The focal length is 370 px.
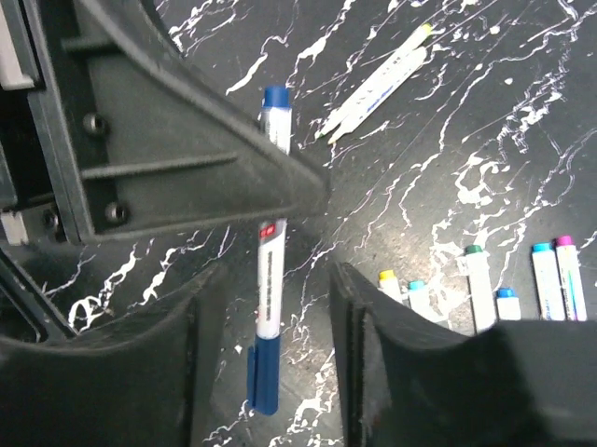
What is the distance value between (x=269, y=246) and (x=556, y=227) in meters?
0.247

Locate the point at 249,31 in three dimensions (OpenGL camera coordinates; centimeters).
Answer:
(-4.8, 19.0, -35.4)

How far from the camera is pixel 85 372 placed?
46mm

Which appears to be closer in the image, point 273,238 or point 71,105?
point 71,105

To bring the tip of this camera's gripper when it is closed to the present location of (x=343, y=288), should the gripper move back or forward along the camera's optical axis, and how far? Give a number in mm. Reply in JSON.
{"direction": "back", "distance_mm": 38}

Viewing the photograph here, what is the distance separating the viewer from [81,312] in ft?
1.113

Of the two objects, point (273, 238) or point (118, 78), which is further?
point (273, 238)

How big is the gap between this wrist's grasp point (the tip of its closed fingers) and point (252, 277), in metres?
0.169

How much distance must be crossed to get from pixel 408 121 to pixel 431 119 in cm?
1.9

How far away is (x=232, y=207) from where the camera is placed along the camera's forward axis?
0.423 ft

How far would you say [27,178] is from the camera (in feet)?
0.373

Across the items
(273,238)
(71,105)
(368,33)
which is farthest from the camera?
(368,33)

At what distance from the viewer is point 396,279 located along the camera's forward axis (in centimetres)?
29.0

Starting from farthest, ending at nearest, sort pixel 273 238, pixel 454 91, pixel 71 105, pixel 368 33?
1. pixel 368 33
2. pixel 454 91
3. pixel 273 238
4. pixel 71 105

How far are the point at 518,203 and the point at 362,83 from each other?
16.3cm

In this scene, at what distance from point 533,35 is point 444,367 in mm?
357

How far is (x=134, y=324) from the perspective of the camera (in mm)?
82

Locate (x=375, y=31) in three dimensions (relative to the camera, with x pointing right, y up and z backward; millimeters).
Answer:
(69, 177, -329)

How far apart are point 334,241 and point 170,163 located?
20.1cm

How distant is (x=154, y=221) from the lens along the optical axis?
0.130m

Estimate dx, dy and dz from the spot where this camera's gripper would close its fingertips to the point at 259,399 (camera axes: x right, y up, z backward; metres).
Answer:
(-0.009, -0.059, -0.011)

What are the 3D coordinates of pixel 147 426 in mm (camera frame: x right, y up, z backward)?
(-28, -37, -68)

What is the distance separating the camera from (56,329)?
34.2 cm

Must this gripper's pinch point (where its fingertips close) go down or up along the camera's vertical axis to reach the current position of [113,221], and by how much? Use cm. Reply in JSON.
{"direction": "up", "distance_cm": 1.9}

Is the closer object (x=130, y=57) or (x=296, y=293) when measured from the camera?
(x=130, y=57)

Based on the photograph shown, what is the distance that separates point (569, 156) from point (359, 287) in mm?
267

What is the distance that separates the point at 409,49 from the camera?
311 mm
